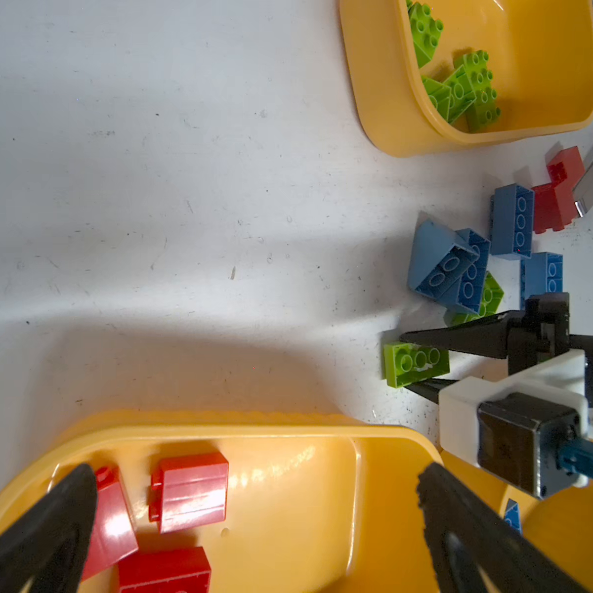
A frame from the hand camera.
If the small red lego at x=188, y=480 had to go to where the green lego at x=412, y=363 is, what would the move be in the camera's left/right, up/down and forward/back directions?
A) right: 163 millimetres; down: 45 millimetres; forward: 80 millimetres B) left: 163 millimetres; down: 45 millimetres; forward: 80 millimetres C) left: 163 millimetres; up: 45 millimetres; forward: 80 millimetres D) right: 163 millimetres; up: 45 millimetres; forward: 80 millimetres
D) right: 163 millimetres; up: 45 millimetres; forward: 80 millimetres
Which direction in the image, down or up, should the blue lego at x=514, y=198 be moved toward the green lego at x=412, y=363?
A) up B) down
B) down
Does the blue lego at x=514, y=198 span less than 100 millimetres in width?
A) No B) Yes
B) Yes
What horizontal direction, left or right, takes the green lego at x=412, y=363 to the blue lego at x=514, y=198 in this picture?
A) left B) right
B) right
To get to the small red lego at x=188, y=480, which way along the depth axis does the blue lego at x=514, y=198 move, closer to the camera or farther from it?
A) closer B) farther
A) closer
